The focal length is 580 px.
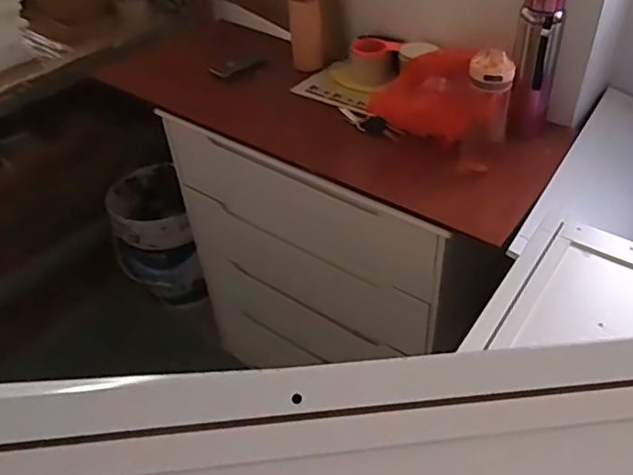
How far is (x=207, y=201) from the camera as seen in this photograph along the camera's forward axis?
1464 mm

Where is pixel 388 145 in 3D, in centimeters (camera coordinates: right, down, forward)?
(14.7, -18.1, 112.7)

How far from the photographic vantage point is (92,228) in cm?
189.7

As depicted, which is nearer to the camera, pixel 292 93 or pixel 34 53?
pixel 292 93

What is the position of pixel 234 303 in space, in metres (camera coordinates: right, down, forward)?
(-0.210, 0.180, 1.645)

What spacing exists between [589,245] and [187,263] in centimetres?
138.3

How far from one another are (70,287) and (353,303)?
1043 mm

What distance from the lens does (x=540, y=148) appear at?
3.435ft

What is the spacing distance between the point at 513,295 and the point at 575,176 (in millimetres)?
504

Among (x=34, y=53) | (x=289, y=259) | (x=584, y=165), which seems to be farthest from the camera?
(x=34, y=53)

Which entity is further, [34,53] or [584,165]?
[34,53]

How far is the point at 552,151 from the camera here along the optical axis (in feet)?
3.431

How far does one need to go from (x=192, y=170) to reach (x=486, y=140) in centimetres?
70.0

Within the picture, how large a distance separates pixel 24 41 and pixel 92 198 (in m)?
0.478

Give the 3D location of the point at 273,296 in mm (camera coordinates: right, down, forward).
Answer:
(-101, 154, 1548)

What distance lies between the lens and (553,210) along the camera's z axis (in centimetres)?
92.2

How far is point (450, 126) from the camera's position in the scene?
3.555ft

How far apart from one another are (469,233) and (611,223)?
25.1 cm

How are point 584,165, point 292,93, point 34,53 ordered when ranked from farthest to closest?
point 34,53
point 292,93
point 584,165

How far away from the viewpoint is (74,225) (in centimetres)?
186.8

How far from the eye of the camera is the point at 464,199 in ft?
3.521

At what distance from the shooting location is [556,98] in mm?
1093

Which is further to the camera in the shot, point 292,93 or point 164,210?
point 164,210
